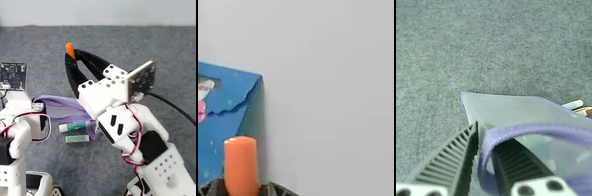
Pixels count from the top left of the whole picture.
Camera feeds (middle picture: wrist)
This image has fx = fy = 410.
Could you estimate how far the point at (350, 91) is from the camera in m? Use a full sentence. The camera sees the point at (350, 91) at a depth of 0.495 m.
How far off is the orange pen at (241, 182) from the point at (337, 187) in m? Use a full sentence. The vector from the point at (337, 187) to the orange pen at (241, 182) has a length of 0.430 m.
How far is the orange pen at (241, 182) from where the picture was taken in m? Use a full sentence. The estimated depth of the orange pen at (241, 182) from the camera is 0.124 m.
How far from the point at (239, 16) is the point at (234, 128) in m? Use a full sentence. The point at (239, 16) lies at a distance from the point at (234, 128) of about 0.155 m.
